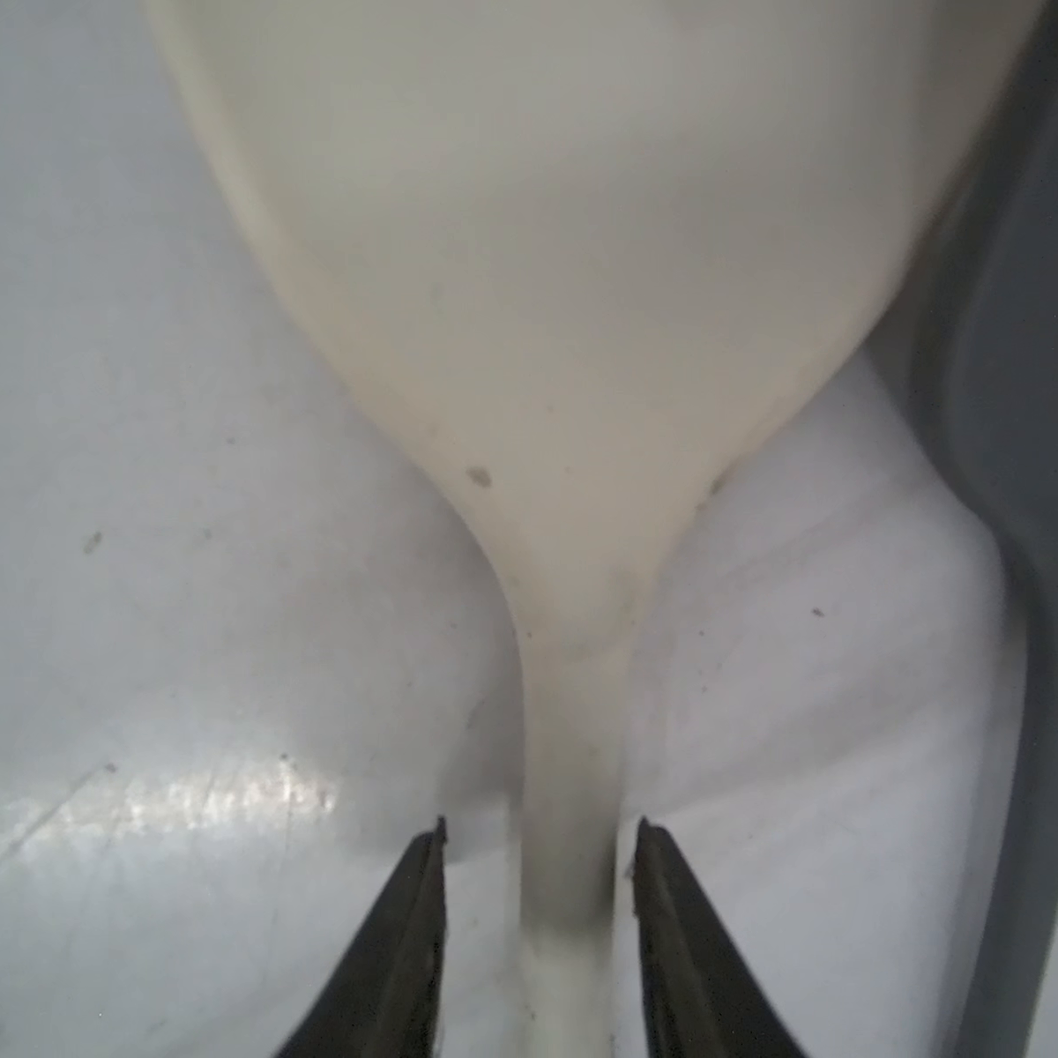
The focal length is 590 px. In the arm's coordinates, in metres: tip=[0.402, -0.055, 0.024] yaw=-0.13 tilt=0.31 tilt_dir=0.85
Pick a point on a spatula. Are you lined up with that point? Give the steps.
Spatula: at (580, 214)
Spot straight below the gripper: (539, 866)
Gap right in the image ≈ 0.001 m
Gap up in the image ≈ 0.087 m
Image right, in the arm's axes = (cos(yaw), sin(yaw)) = (cos(-0.13), sin(-0.13)) = (0.992, -0.130)
Image up, in the arm's axes = (-sin(yaw), cos(yaw)) = (0.130, 0.992)
Move = gap right · image right + gap up · image up = 0.001 · (0.992, -0.130) + 0.087 · (0.130, 0.992) = (0.012, 0.086) m
Target = tip + move = (0.402, -0.055) + (0.012, 0.086) = (0.414, 0.031) m
Distance to move = √(0.012² + 0.086²) = 0.087 m
Lined up (within 0.02 m)? 0.087 ≥ 0.02, so no
